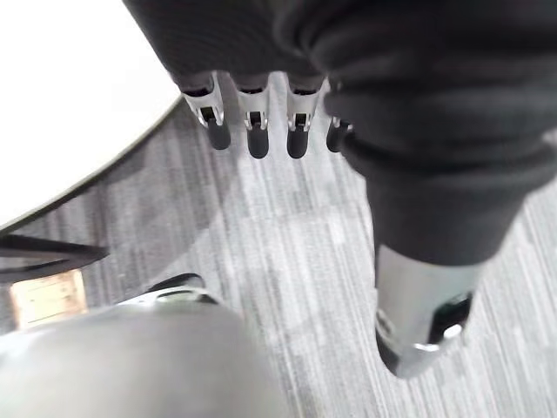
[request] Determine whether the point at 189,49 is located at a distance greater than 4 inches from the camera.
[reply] no
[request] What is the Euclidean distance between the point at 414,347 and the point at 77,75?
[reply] Around 10.2 inches, point to point.
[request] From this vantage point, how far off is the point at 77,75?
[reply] That's 7.4 inches.
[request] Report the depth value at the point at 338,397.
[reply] Roughly 22.1 inches.
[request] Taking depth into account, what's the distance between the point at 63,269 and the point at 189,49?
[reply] Roughly 22.4 inches.
